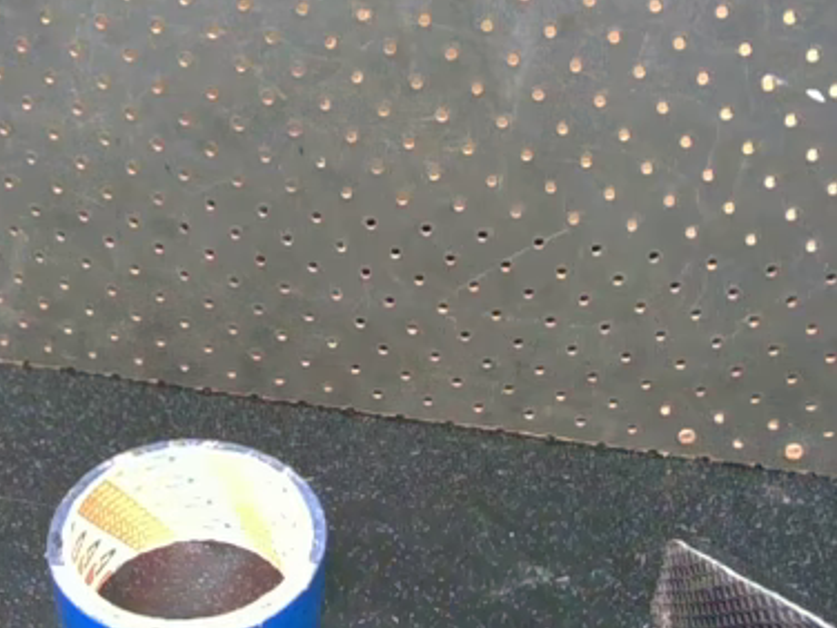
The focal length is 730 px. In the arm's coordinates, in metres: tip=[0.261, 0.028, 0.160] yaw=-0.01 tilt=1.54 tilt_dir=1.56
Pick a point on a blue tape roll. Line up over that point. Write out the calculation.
Blue tape roll: pixel (188, 591)
Going straight down, the gripper lands: below the picture
Gap right in the picture ≈ -0.043 m
Gap up in the picture ≈ 0.122 m
Picture right, in the arm's axes = (cos(yaw), sin(yaw)) = (cos(-0.01), sin(-0.01)) = (1.000, -0.010)
Picture up, in the arm's axes = (-sin(yaw), cos(yaw)) = (0.010, 1.000)
Move = gap right × picture right + gap up × picture up = -0.043 × (1.000, -0.010) + 0.122 × (0.010, 1.000) = (-0.042, 0.122) m
Target = tip + move = (0.261, 0.028) + (-0.042, 0.122) = (0.219, 0.150) m
Distance to move = √((-0.042)² + 0.122²) = 0.129 m
Lined up before the move (within 0.02 m)? 0.129 ≥ 0.02, so no
